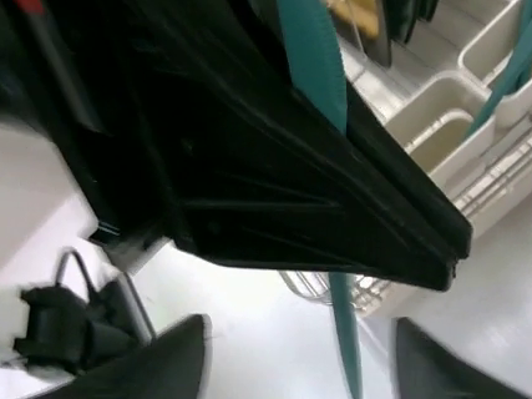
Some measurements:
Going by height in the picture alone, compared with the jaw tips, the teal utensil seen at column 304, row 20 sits higher.
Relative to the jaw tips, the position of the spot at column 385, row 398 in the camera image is lower.
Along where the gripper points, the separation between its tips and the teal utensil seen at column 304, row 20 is 4.3 cm.
